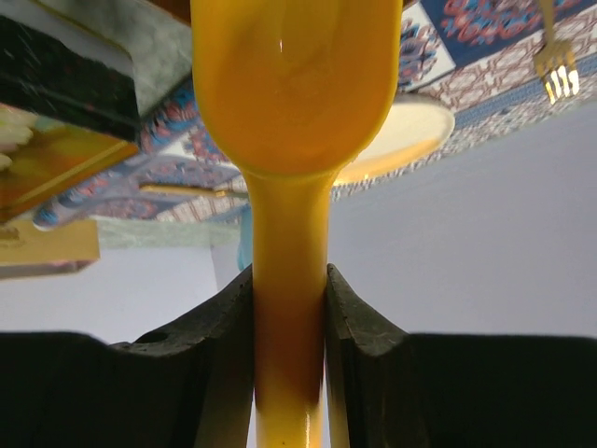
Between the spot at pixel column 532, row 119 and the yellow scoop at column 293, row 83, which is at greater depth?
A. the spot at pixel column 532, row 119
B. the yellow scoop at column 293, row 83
A
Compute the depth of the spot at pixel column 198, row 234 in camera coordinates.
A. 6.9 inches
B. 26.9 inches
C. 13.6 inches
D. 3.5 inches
B
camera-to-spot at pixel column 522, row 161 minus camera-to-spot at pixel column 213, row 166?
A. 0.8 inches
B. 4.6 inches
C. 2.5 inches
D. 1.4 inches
B
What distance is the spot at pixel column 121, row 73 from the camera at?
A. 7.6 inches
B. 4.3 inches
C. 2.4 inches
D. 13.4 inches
A
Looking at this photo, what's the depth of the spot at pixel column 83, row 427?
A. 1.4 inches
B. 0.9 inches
A
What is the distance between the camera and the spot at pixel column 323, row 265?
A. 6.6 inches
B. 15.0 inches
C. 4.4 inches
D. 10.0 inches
C
